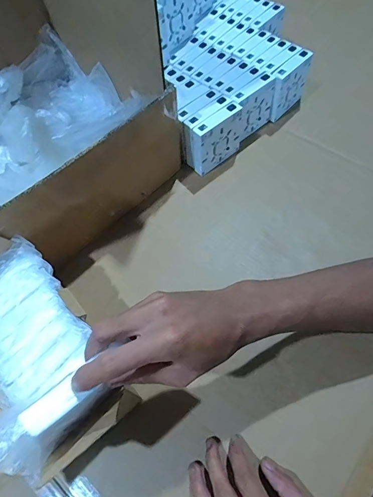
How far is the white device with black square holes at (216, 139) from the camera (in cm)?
54.0
